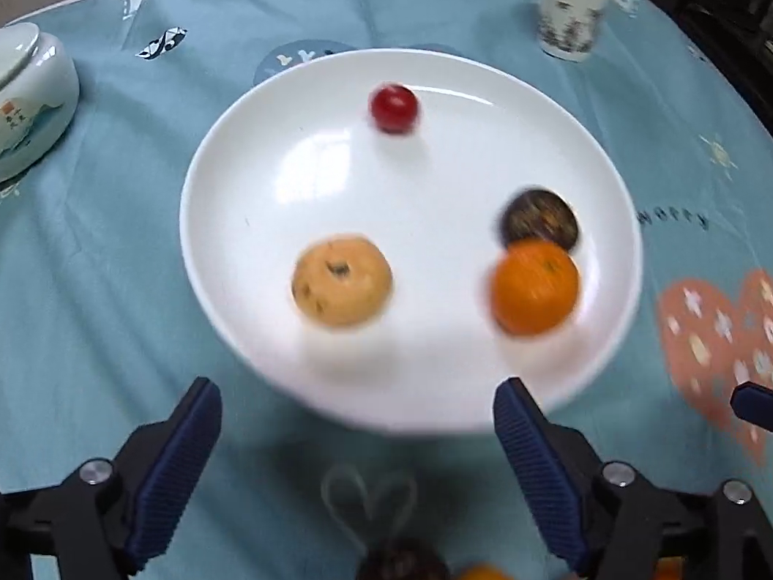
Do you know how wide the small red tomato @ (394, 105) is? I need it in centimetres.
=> Somewhere near 3.1 cm.
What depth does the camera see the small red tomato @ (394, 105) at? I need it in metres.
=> Around 0.272 m.
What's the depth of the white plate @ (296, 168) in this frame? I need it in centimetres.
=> That's 26.9 cm.
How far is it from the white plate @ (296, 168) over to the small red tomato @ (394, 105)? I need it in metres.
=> About 0.073 m.
